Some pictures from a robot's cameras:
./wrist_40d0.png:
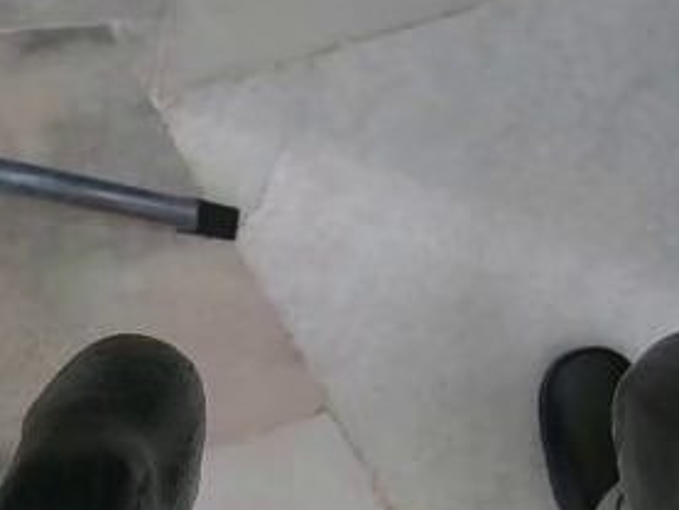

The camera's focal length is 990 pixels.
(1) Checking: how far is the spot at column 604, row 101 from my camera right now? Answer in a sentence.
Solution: Seen from the camera, the spot at column 604, row 101 lies at a depth of 601 millimetres.
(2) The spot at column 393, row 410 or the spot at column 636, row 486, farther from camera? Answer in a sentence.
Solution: Depth comparison of the spot at column 393, row 410 and the spot at column 636, row 486: the farther is the spot at column 393, row 410.
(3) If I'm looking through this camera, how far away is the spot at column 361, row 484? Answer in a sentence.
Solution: The spot at column 361, row 484 lies at roughly 604 millimetres from the camera.
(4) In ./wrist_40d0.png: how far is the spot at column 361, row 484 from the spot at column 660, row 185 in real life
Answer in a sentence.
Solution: distance from the spot at column 660, row 185 to the spot at column 361, row 484 is roughly 258 millimetres
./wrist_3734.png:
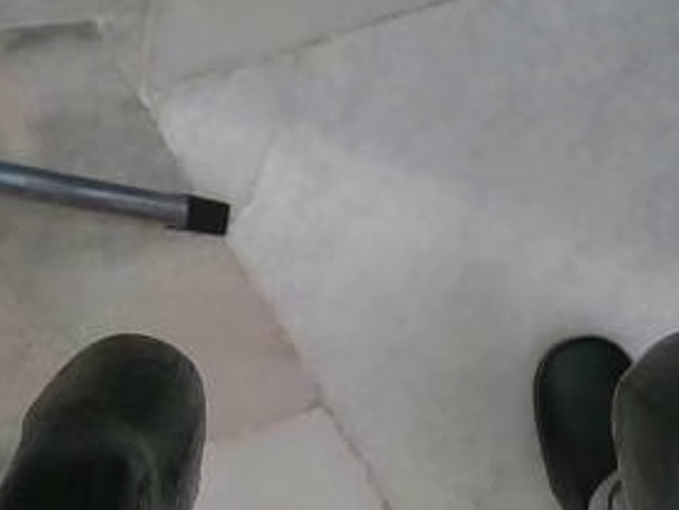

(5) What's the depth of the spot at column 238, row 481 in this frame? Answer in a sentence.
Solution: Looking through the camera, the spot at column 238, row 481 is about 610 millimetres away.
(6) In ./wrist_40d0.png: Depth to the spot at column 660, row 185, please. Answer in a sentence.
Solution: Measured from the camera, the spot at column 660, row 185 is 596 millimetres away.
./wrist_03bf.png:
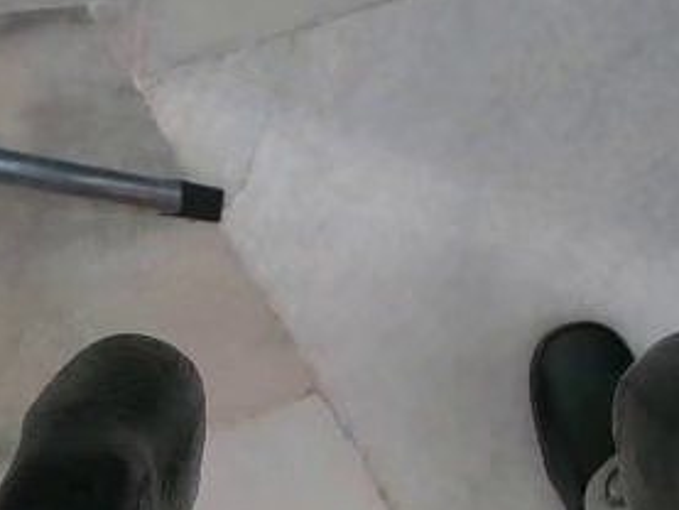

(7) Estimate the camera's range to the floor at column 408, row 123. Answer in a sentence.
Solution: By my estimate, the floor at column 408, row 123 is 605 millimetres from the camera.
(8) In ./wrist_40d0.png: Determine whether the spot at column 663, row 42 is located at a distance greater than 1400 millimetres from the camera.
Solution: no
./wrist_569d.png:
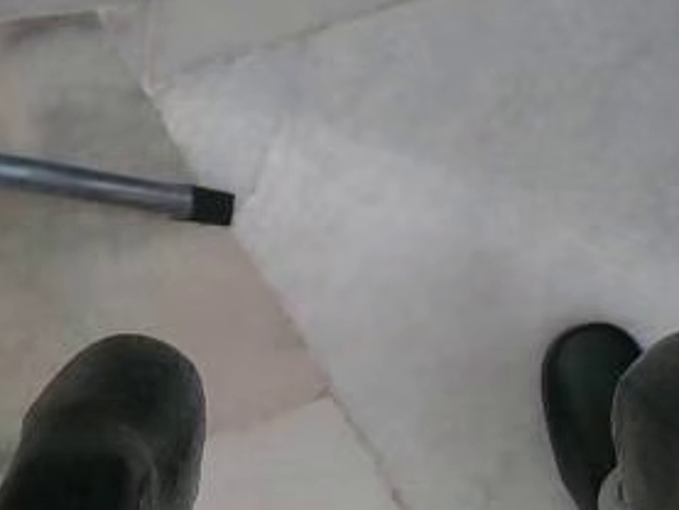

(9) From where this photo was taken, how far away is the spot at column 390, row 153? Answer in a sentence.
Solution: By my estimate, the spot at column 390, row 153 is 603 millimetres from the camera.
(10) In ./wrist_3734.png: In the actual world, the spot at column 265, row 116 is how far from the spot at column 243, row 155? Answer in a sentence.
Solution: The spot at column 265, row 116 and the spot at column 243, row 155 are 28 millimetres apart.
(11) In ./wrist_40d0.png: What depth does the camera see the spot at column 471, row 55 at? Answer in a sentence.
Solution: Relative to the camera, the spot at column 471, row 55 sits at a depth of 608 millimetres.
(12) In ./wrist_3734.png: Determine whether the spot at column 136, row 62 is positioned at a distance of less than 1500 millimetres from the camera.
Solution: yes
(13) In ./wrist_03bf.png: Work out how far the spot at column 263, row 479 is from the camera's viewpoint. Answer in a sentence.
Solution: By my estimate, the spot at column 263, row 479 is 608 millimetres from the camera.
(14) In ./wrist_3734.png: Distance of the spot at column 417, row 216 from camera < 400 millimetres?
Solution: no
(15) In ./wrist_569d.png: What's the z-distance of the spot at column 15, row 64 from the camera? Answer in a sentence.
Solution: The depth at the spot at column 15, row 64 is 626 millimetres.
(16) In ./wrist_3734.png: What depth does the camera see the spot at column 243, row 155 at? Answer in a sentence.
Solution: Measured from the camera, the spot at column 243, row 155 is 615 millimetres away.
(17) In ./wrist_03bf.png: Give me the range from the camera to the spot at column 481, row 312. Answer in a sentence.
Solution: By my estimate, the spot at column 481, row 312 is 600 millimetres from the camera.
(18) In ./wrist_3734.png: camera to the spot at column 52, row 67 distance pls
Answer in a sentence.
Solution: The spot at column 52, row 67 is at a depth of 627 millimetres.
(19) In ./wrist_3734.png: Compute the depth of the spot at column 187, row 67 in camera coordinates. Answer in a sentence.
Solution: Relative to the camera, the spot at column 187, row 67 sits at a depth of 619 millimetres.
